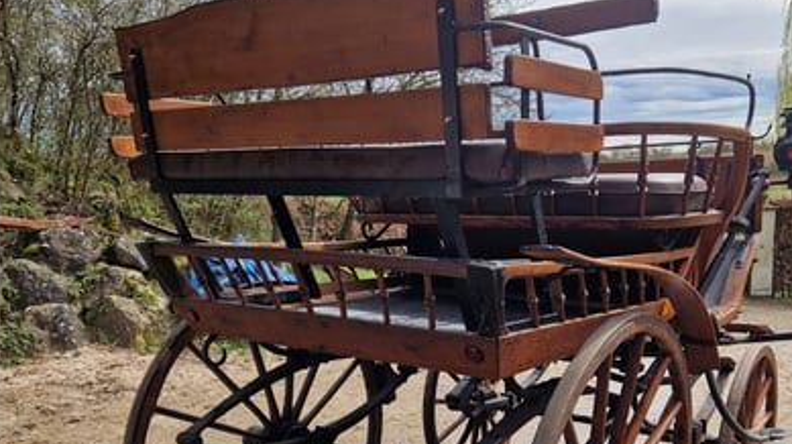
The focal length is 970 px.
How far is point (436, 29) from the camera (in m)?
1.938
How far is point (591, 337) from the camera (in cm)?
225.1
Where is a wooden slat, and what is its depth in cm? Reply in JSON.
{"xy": [312, 33], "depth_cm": 210.5}
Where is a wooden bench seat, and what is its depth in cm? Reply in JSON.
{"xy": [369, 121], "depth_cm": 212.3}
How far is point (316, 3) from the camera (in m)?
2.076
